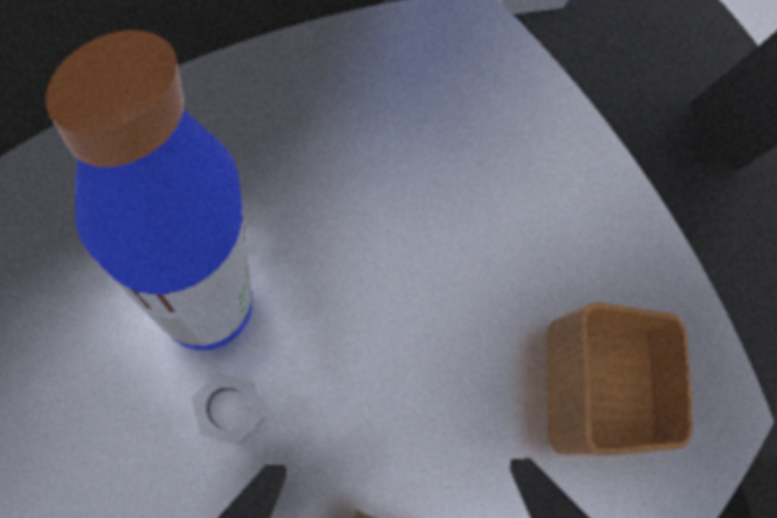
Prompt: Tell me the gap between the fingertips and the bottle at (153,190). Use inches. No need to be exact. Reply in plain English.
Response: 4 inches.

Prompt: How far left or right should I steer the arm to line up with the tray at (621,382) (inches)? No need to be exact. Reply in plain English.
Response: 6 inches to the right, roughly.

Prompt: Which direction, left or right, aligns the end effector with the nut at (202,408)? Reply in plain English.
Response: Hmm, left.

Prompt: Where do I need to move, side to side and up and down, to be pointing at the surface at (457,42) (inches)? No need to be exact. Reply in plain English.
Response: Correction is 2 inches to the right and 9 inches up.

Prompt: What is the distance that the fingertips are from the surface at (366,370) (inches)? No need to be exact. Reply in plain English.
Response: roughly 5 inches

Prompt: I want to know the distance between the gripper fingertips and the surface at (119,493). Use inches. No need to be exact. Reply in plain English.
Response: 6 inches in a straight line.

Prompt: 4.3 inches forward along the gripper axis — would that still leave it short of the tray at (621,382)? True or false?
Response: true

